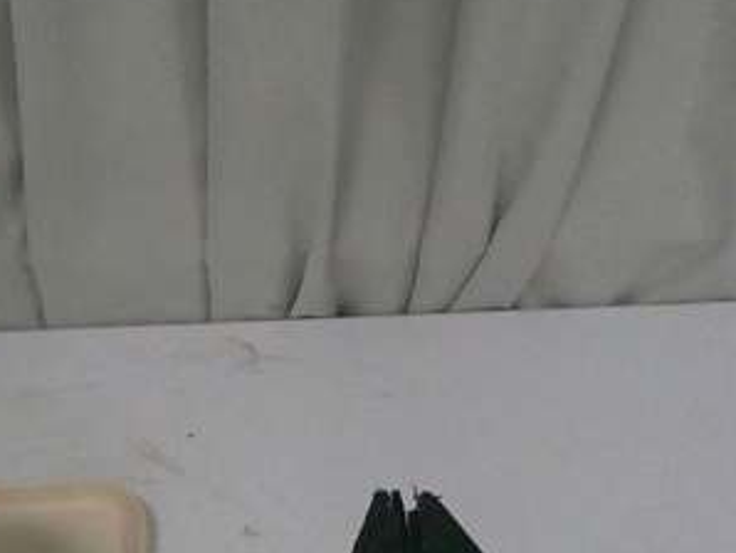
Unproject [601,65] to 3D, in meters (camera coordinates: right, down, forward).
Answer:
(0.117, -0.107, 0.510)

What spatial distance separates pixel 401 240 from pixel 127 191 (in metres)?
0.16

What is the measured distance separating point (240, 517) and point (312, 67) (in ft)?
0.72

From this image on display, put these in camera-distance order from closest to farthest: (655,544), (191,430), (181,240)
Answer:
(655,544) < (191,430) < (181,240)

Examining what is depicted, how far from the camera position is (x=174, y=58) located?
481 mm

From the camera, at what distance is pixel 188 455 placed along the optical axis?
499mm

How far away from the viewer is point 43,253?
0.54 metres

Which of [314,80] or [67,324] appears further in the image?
[67,324]

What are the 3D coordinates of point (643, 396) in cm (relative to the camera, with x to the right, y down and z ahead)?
(15.2, 6.7, 56.0)

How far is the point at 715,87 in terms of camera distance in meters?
0.55

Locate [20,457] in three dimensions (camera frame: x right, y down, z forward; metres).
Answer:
(-0.178, 0.093, 0.491)

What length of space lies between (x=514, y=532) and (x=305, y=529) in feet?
0.32

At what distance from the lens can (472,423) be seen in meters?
0.53

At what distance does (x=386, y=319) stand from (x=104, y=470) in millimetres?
204

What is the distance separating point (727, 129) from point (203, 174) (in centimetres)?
28.9

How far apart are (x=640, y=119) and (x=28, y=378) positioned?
14.50 inches

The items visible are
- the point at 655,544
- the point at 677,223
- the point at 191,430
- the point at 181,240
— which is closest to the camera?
the point at 655,544

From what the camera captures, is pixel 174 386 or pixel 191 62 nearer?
pixel 191 62

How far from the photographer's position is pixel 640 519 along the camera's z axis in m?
0.48

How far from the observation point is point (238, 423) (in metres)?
0.52

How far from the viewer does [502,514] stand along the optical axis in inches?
18.73

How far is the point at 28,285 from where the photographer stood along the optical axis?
21.97 inches
